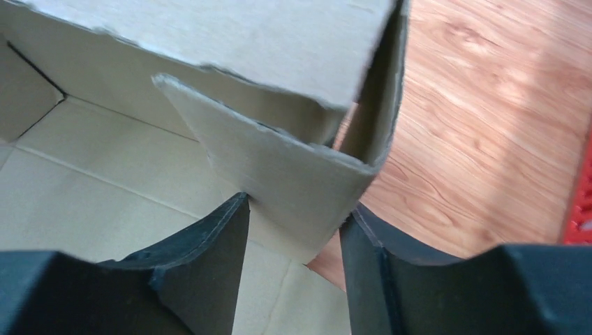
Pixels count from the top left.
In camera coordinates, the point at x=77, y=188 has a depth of 247 millimeters.
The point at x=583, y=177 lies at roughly 250 millimeters from the camera.
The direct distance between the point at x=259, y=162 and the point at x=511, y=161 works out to 268 millimeters.
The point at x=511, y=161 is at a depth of 269 millimeters.
